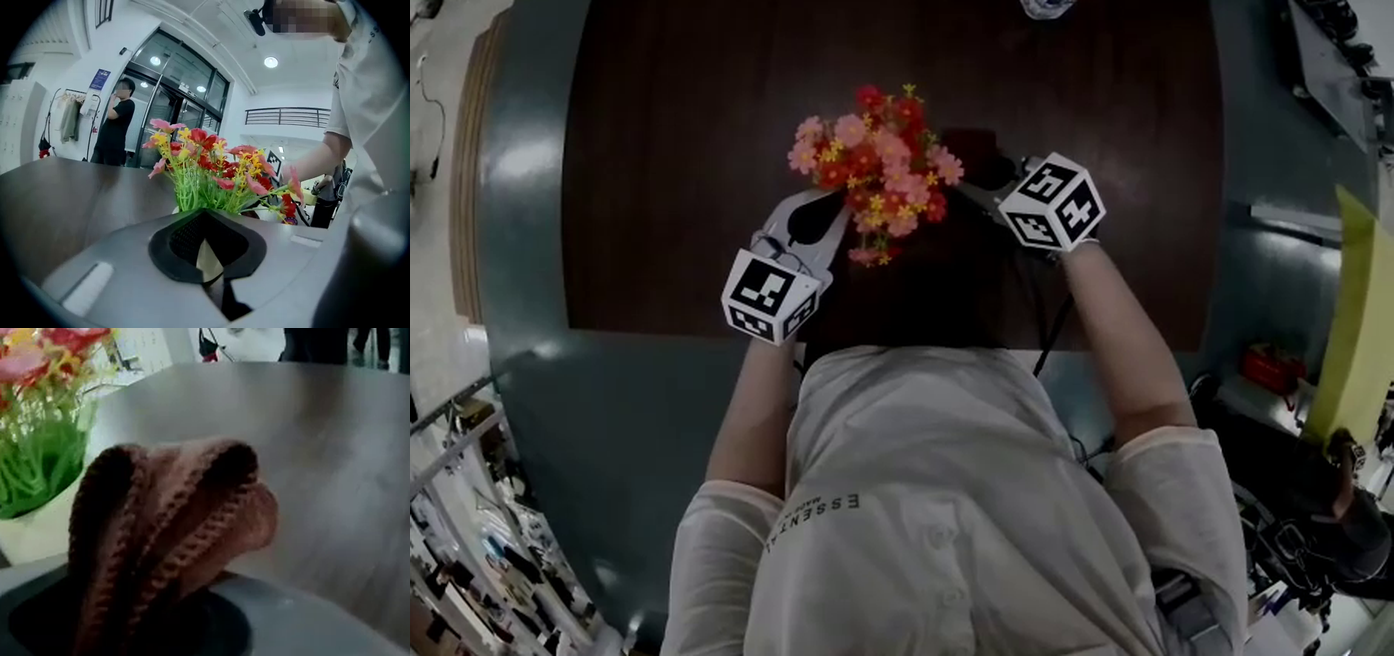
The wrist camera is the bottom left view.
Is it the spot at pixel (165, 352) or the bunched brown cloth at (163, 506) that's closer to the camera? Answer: The bunched brown cloth at (163, 506), I think.
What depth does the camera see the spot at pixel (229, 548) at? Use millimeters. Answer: The depth is 119 mm.
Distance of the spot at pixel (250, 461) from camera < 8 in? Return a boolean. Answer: True
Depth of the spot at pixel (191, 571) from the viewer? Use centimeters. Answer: Approximately 11.3 cm.
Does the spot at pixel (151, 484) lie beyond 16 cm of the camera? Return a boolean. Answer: False
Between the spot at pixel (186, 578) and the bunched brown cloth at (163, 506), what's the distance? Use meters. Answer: Roughly 0.042 m in a straight line.
